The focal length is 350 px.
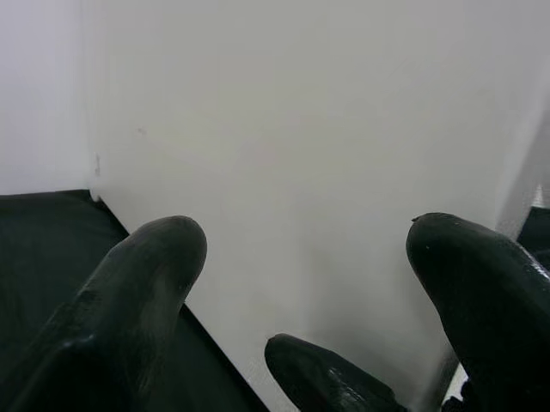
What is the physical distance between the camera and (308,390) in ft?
0.345

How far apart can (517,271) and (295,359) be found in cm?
7.2

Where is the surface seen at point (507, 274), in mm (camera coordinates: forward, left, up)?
(65, -43, -13)

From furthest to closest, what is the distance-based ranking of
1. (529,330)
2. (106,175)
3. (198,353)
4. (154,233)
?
(106,175)
(198,353)
(154,233)
(529,330)

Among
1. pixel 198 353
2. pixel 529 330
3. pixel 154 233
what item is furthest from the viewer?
pixel 198 353

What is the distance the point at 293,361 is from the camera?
112 mm

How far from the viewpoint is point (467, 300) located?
0.075 metres

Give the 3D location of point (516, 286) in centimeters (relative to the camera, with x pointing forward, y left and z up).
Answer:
(6.3, -4.3, -1.4)

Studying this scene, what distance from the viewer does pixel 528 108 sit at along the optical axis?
0.315 ft

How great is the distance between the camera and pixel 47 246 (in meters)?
0.373

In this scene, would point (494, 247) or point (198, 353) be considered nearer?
point (494, 247)

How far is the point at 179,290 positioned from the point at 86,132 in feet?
1.616

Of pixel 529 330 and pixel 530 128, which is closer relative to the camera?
pixel 529 330

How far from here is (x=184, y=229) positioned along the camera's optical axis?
3.45 inches

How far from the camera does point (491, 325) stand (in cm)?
6.7

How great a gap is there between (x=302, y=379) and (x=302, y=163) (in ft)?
0.308

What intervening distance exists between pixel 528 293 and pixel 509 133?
55mm

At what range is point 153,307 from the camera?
65mm

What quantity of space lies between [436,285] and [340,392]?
4.1 centimetres

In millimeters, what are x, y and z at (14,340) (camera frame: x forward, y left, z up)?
(254, 194, -98)

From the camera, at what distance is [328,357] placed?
109 mm

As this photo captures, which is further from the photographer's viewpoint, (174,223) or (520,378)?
(174,223)
